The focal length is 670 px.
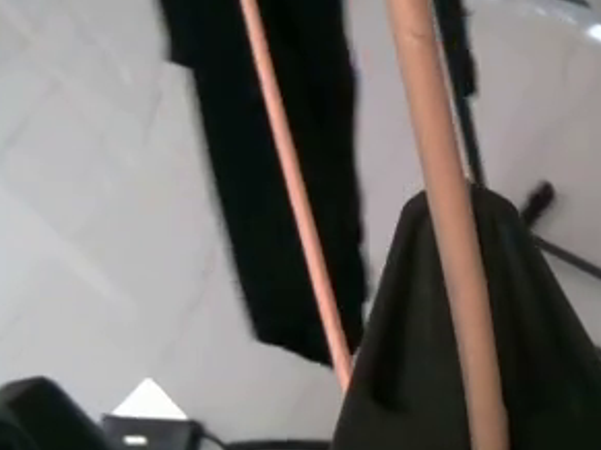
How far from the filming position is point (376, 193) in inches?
60.11

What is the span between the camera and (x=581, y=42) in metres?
1.58

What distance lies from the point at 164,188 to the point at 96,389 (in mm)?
525

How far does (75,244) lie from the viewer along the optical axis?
1.72 metres

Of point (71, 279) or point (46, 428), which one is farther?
point (71, 279)

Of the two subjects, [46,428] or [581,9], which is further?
[581,9]

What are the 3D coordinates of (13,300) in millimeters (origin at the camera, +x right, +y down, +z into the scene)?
(-665, 177, 1677)

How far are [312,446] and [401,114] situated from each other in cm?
82.5

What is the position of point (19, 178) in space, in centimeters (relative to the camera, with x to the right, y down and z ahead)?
(-75.5, -12.8, 194.4)

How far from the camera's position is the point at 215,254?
1.56 m

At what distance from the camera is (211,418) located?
1.32 metres

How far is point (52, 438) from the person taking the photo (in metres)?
0.51

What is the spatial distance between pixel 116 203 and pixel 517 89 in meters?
1.04

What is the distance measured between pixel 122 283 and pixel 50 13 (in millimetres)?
1289

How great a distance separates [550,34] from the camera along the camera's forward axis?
163.5 cm

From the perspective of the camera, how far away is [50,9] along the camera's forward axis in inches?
96.72

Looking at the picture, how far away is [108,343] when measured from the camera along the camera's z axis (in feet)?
4.96

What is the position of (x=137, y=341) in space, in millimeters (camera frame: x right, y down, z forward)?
(-341, 249, 1489)

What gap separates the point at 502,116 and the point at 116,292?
3.226 ft

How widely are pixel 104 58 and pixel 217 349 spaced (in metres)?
1.17
